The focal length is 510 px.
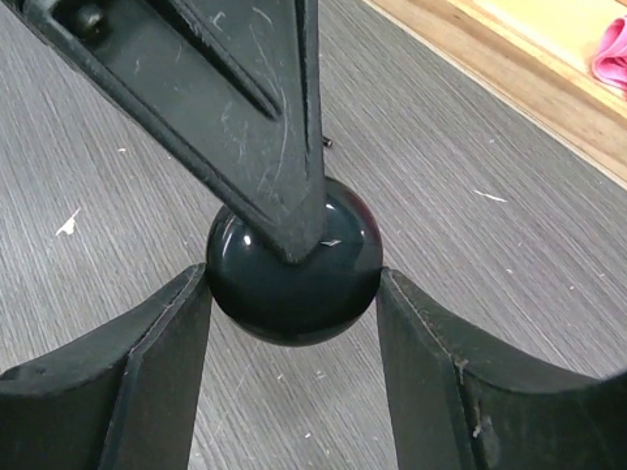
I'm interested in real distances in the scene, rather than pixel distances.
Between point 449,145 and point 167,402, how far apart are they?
34.0 cm

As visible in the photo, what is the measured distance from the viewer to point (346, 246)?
0.14 m

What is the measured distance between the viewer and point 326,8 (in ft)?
1.55

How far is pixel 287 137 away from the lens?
12.2 cm

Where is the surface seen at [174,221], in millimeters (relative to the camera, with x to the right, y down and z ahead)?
(-92, -9, 335)

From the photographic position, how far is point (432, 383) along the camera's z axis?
0.09m

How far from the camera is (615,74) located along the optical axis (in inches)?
17.45

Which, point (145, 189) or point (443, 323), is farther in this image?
point (145, 189)

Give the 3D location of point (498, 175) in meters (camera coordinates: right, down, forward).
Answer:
(0.139, -0.045, 0.388)

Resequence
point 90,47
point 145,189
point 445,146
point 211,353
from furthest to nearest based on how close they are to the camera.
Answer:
point 445,146 → point 145,189 → point 211,353 → point 90,47

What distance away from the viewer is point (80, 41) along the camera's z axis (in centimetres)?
10.0

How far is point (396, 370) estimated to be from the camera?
119mm

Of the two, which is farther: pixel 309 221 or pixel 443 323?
pixel 309 221

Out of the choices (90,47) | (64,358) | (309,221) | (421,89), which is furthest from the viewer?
(421,89)

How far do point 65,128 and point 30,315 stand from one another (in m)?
0.15

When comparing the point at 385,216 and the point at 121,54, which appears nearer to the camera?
the point at 121,54

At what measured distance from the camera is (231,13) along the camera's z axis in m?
0.11

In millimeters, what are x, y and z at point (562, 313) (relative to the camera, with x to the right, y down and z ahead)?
(159, 50, 332)

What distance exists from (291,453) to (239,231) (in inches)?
7.02

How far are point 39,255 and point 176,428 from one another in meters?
0.25

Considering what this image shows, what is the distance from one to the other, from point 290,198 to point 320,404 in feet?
0.62

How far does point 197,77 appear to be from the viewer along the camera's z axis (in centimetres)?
11.4

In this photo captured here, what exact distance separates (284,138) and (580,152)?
35.9cm
